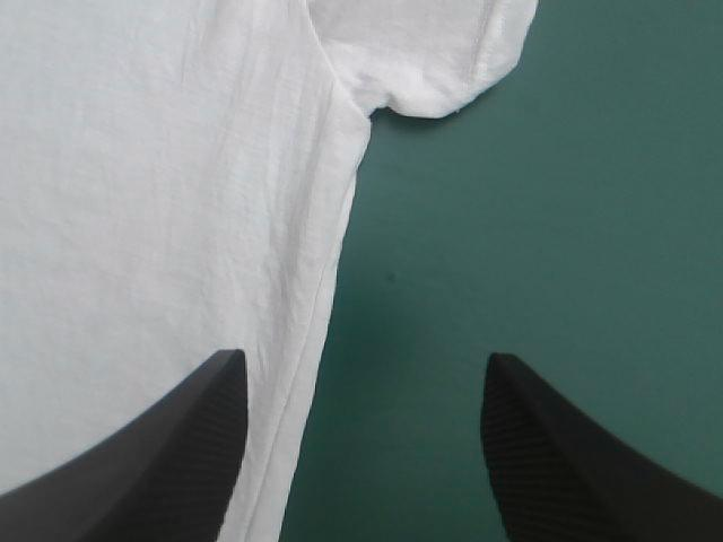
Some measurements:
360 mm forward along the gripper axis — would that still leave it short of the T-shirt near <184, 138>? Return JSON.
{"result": false}
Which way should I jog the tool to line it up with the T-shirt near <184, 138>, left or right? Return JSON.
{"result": "left"}
